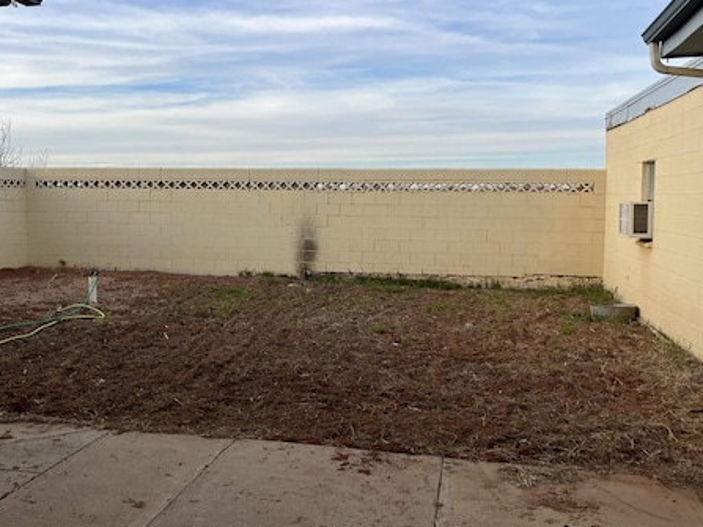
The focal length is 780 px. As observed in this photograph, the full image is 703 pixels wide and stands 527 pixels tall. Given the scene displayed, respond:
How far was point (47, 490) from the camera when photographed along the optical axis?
4095 millimetres

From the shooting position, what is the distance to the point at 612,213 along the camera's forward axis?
11970 mm

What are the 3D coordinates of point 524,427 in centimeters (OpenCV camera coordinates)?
(118, 112, 539)

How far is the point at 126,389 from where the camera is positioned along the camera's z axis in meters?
6.24

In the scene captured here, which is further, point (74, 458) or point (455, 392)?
point (455, 392)

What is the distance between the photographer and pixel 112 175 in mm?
14299

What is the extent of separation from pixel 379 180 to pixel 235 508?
9.93 meters

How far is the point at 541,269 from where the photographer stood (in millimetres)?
12960

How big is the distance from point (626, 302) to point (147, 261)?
8367mm

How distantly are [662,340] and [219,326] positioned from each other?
16.1 ft

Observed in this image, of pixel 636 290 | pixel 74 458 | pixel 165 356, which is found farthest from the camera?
pixel 636 290

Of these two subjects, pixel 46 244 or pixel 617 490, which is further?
pixel 46 244

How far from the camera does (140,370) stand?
6.91 metres

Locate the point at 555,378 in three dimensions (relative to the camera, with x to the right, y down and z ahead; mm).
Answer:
(1761, 992, 6839)

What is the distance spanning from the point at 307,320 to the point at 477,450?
504cm

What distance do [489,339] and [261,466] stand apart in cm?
461

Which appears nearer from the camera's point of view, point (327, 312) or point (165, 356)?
point (165, 356)

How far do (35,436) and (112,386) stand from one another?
135 centimetres

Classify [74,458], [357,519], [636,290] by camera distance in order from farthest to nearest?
[636,290], [74,458], [357,519]

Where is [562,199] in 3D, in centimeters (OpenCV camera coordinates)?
(342, -105, 1287)

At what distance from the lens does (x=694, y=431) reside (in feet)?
17.6

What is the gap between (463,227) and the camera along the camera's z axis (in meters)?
13.2

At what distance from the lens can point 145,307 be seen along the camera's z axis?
411 inches
